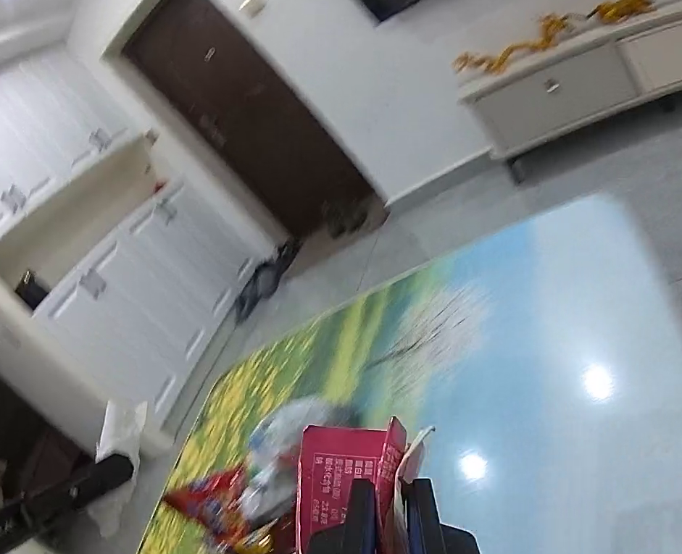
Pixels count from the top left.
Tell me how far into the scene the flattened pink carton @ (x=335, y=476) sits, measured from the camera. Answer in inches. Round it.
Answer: about 5 inches
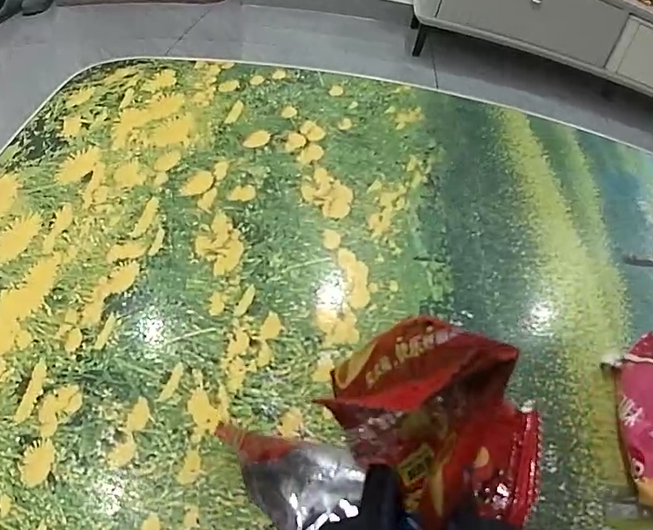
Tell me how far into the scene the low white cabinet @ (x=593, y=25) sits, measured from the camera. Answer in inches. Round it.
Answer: about 53 inches
